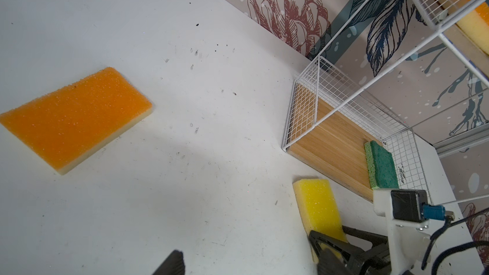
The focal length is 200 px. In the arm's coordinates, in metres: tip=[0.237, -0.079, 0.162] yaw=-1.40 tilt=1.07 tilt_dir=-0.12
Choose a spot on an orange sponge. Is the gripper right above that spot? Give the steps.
Orange sponge: at (73, 120)
Spot straight below the gripper: (179, 265)
Offset right in the picture ~ -0.132 m
Offset up in the picture ~ 0.121 m
Picture right, in the arm's axes = (cos(yaw), sin(yaw)) = (cos(-1.40), sin(-1.40)) = (0.170, -0.985)
Picture up, in the arm's axes = (-sin(yaw), cos(yaw)) = (0.985, 0.170)
Move = offset right * picture right + offset up * picture up = -0.132 * (0.170, -0.985) + 0.121 * (0.985, 0.170) = (0.097, 0.151) m
New position = tip + move = (0.237, -0.079) + (0.097, 0.151) = (0.334, 0.072) m
Distance to move = sqrt(0.097**2 + 0.151**2) = 0.179 m
Lined up (within 0.02 m)? 0.179 >= 0.02, so no
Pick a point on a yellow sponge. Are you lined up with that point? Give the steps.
Yellow sponge: at (312, 190)
Spot straight below the gripper: (179, 265)
Offset right in the picture ~ 0.192 m
Offset up in the picture ~ 0.101 m
Picture right, in the arm's axes = (cos(yaw), sin(yaw)) = (cos(-1.40), sin(-1.40)) = (0.170, -0.985)
Picture up, in the arm's axes = (-sin(yaw), cos(yaw)) = (0.985, 0.170)
Move = offset right * picture right + offset up * picture up = 0.192 * (0.170, -0.985) + 0.101 * (0.985, 0.170) = (0.132, -0.172) m
New position = tip + move = (0.237, -0.079) + (0.132, -0.172) = (0.369, -0.251) m
Distance to move = sqrt(0.132**2 + (-0.172)**2) = 0.217 m
Lined up (within 0.02 m)? 0.217 >= 0.02, so no
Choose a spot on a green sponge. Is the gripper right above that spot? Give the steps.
Green sponge: at (382, 174)
Spot straight below the gripper: (179, 265)
Offset right in the picture ~ 0.386 m
Offset up in the picture ~ 0.157 m
Picture right, in the arm's axes = (cos(yaw), sin(yaw)) = (cos(-1.40), sin(-1.40)) = (0.170, -0.985)
Picture up, in the arm's axes = (-sin(yaw), cos(yaw)) = (0.985, 0.170)
Move = offset right * picture right + offset up * picture up = 0.386 * (0.170, -0.985) + 0.157 * (0.985, 0.170) = (0.220, -0.354) m
New position = tip + move = (0.237, -0.079) + (0.220, -0.354) = (0.457, -0.433) m
Distance to move = sqrt(0.220**2 + (-0.354)**2) = 0.417 m
Lined up (within 0.02 m)? 0.417 >= 0.02, so no
